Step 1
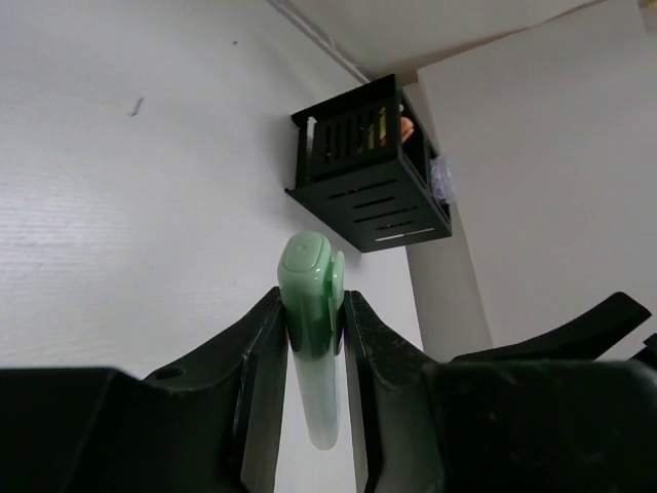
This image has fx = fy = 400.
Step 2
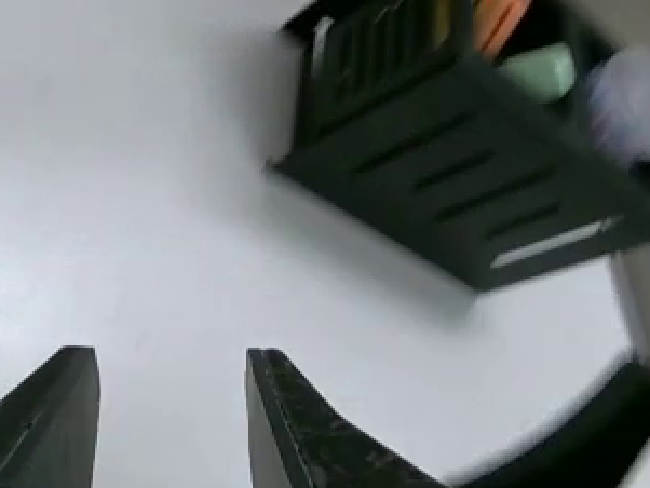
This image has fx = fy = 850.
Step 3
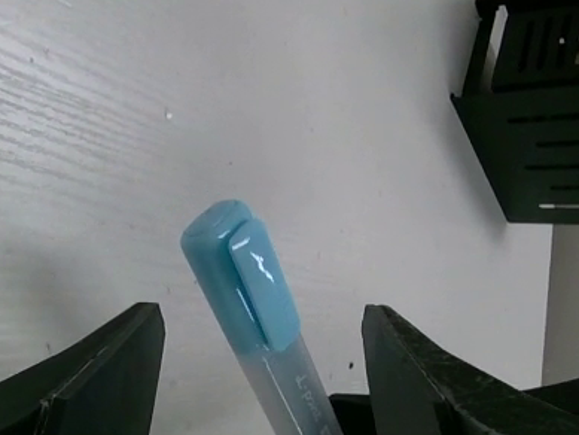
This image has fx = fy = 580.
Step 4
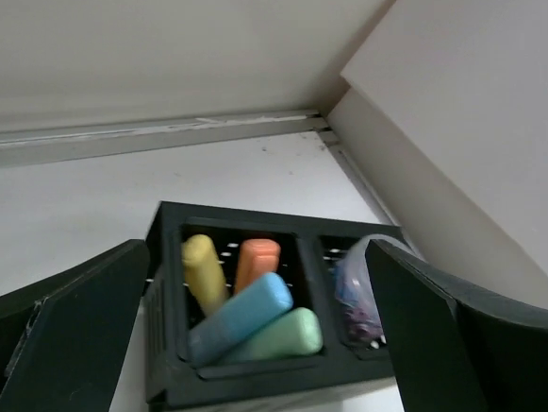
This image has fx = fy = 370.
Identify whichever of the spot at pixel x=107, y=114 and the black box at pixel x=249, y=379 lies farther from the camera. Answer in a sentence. My answer is the spot at pixel x=107, y=114.
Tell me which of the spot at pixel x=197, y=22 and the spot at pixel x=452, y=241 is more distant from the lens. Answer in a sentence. That's the spot at pixel x=452, y=241.
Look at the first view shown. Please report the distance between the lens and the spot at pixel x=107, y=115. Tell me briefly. Roughly 26.2 cm from the viewpoint.
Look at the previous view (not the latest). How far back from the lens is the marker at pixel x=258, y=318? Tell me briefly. Approximately 16.3 cm.
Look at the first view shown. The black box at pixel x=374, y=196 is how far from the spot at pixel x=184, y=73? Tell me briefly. Approximately 21.5 cm.
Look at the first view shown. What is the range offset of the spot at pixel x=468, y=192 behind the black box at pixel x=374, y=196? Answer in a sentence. The spot at pixel x=468, y=192 is farther by 31.7 cm.
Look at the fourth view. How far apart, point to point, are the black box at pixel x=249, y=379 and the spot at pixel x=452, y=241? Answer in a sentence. It's about 40.7 cm.
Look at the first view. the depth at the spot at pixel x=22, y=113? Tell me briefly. 21.7 cm or so.
